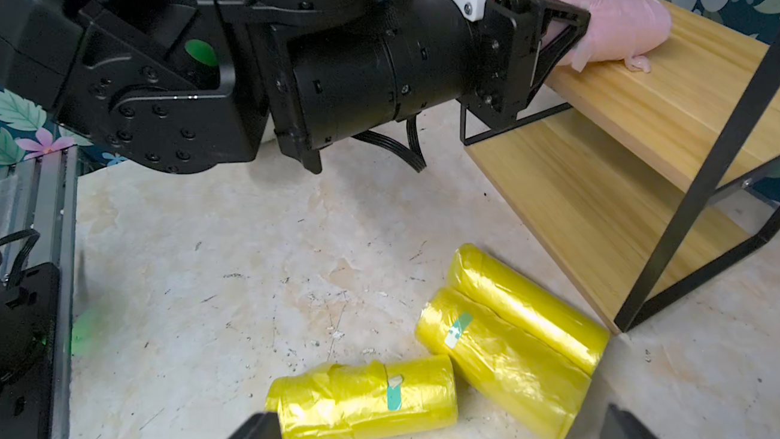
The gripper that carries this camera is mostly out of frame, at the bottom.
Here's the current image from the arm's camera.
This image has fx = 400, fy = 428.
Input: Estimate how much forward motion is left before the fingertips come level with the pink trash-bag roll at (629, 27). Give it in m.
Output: 0.29 m
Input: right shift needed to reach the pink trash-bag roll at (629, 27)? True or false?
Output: True
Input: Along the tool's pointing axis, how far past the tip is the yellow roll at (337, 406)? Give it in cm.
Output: 13 cm
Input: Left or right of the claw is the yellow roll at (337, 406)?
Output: Left
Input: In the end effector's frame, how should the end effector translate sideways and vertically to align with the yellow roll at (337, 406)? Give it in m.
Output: 0.07 m left, 0.16 m down
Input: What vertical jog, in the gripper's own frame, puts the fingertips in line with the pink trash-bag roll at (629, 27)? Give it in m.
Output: 0.06 m up
